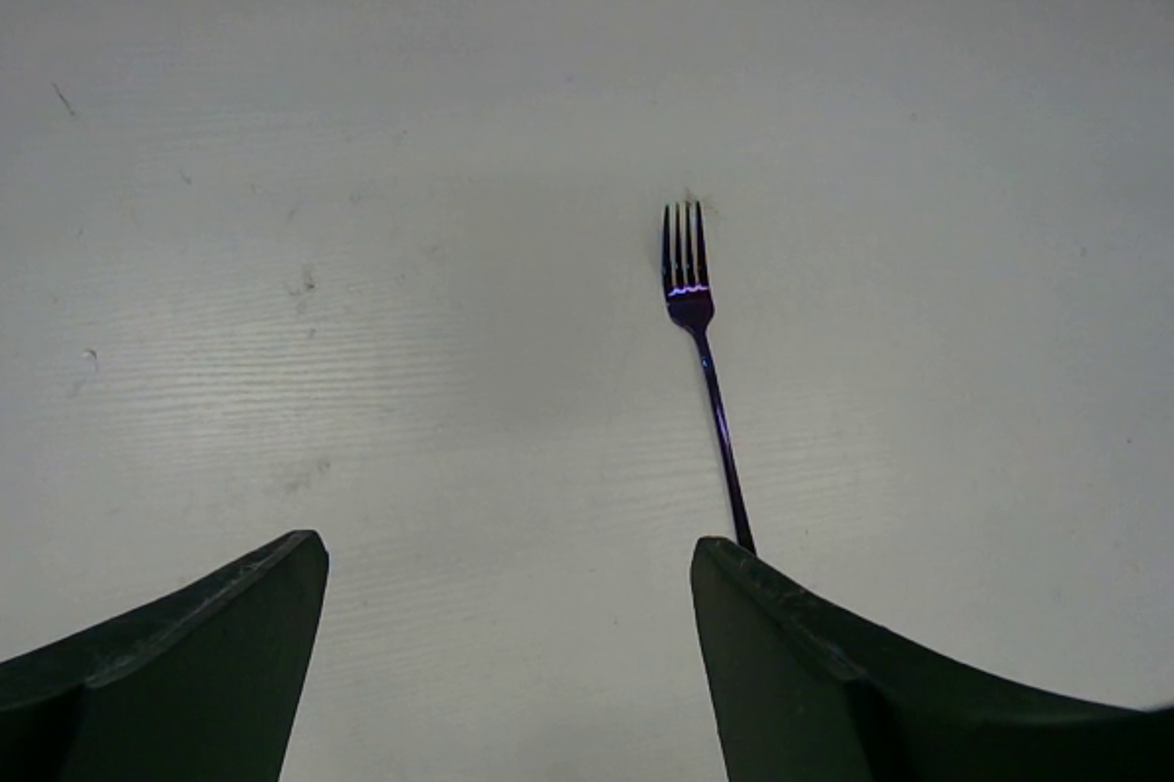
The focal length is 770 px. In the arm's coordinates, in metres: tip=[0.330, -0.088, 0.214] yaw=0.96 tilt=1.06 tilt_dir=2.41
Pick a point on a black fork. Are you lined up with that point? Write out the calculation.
Black fork: pixel (686, 274)
Where the gripper would land if lowered straight down: (435, 572)
Offset right in the image ≈ 0.116 m
Offset up in the image ≈ 0.142 m
Image right, in the arm's axes = (cos(yaw), sin(yaw)) = (cos(0.96), sin(0.96)) = (0.574, 0.819)
Image up, in the arm's axes = (-sin(yaw), cos(yaw)) = (-0.819, 0.574)
Move = offset right * image right + offset up * image up = 0.116 * (0.574, 0.819) + 0.142 * (-0.819, 0.574) = (-0.050, 0.177) m
New position = tip + move = (0.330, -0.088) + (-0.050, 0.177) = (0.280, 0.089) m
Length of the move = sqrt((-0.050)^2 + 0.177^2) = 0.184 m
Lined up (within 0.02 m)? 0.184 >= 0.02, so no
